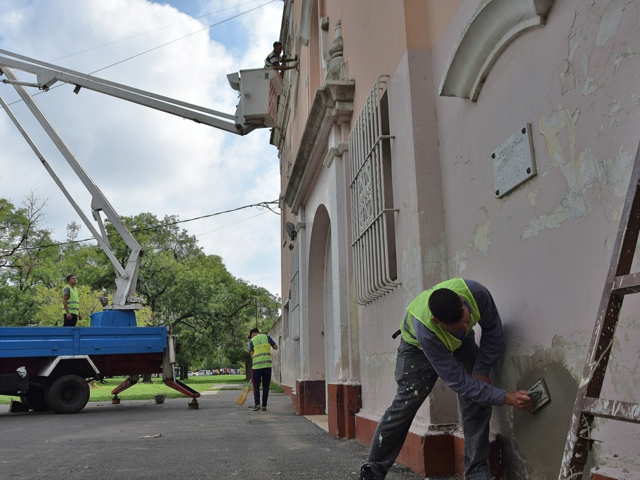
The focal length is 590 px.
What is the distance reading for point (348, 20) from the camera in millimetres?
7124

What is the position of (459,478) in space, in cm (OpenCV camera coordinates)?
(89, 154, 385)

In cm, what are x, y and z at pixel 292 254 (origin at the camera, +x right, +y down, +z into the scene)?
(-56, 29, 1217)

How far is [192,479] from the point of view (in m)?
4.28

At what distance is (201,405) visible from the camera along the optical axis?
13.0m

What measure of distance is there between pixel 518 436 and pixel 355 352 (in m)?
3.14

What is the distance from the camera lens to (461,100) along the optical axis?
13.8ft

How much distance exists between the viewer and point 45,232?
3900 centimetres

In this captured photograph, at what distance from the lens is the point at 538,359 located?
322cm

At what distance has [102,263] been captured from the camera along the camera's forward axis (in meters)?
39.8

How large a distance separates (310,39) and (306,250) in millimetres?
3697

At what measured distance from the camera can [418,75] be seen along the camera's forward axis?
185 inches

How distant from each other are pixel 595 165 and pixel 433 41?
2.36 meters

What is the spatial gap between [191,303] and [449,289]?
3187 cm

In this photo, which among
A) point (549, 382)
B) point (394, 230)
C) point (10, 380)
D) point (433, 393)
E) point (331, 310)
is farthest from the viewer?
point (10, 380)

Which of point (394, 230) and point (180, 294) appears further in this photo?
point (180, 294)

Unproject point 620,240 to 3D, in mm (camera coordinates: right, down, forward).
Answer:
(1049, 2, 2099)

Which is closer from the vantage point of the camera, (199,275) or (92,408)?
(92,408)

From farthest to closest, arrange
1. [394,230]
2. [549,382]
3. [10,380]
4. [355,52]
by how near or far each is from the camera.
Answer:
[10,380] → [355,52] → [394,230] → [549,382]

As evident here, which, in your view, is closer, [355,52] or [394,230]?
[394,230]

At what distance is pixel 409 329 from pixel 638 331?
153cm

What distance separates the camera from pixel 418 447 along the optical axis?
4104mm

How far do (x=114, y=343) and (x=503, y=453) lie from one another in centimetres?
945
